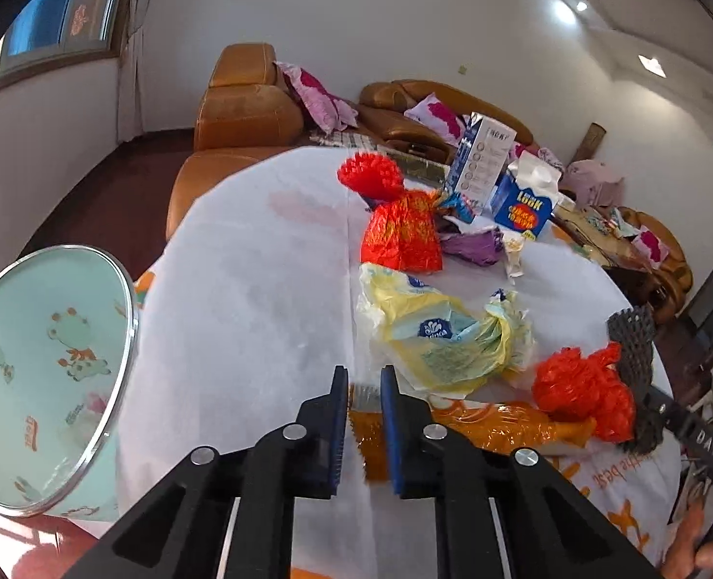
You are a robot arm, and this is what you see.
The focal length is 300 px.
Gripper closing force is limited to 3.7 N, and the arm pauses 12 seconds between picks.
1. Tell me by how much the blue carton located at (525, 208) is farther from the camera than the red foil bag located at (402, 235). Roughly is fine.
155 mm
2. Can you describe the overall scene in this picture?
A black two-jawed gripper reaches over a table with a white cover, where crumpled bags, wrappers and cartons are scattered. A pale green container with cartoon designs stands to the left. Brown leather seats with pink and white cushions are in the background.
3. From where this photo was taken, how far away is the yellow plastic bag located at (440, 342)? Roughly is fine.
136 mm
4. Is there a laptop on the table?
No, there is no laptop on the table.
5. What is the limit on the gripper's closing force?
The gripper's closing force is limited to 3.7 N.
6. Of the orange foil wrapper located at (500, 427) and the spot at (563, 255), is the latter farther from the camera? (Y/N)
Y
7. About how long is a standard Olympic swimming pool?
50 metres
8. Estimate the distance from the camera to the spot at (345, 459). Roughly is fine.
108 mm
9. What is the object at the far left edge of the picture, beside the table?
It is a pale green round container with a shiny rim and cartoon animal designs.
